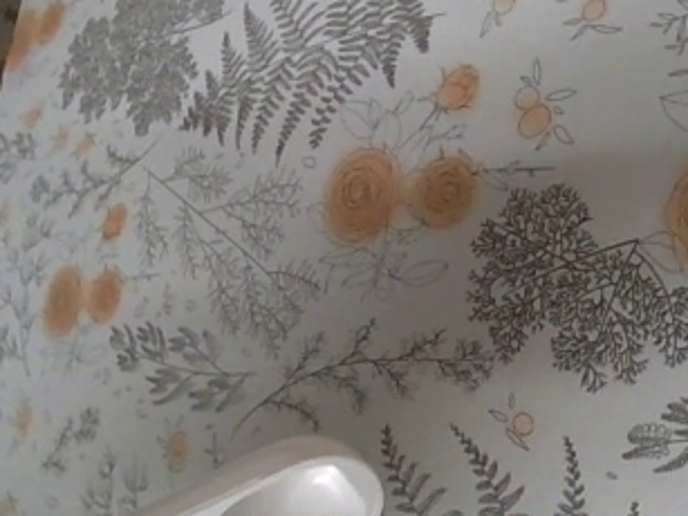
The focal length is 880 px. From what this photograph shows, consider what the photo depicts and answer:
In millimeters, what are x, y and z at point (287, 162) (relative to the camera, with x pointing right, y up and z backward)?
(-24, 42, -383)

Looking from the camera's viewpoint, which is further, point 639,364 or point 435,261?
point 435,261

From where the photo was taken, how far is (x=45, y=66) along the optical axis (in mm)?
568

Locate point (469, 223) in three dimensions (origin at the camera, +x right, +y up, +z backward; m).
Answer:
(0.045, 0.012, -0.308)

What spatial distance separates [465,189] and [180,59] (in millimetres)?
212

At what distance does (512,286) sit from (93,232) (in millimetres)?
271

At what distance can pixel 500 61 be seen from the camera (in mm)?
314

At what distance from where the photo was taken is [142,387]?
1.373ft

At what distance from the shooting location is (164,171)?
44.7cm

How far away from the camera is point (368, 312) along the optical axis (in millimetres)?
332

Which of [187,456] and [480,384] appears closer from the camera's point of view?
[480,384]

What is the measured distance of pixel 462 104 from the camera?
0.322 meters

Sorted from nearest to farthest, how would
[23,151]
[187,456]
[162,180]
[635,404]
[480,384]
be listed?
[635,404], [480,384], [187,456], [162,180], [23,151]

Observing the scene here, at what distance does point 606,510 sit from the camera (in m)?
0.252

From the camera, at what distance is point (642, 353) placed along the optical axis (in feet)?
0.835

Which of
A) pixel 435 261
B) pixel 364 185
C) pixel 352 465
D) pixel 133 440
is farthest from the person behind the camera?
pixel 133 440

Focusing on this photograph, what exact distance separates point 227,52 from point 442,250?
0.590 ft

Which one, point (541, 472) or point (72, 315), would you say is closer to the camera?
point (541, 472)

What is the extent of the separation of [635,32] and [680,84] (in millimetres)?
26

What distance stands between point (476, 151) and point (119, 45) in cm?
27.6

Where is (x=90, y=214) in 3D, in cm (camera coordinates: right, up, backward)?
(-13.8, 2.4, -48.6)

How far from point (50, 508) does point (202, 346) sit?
5.23 inches

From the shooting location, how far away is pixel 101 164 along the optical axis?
49.1cm
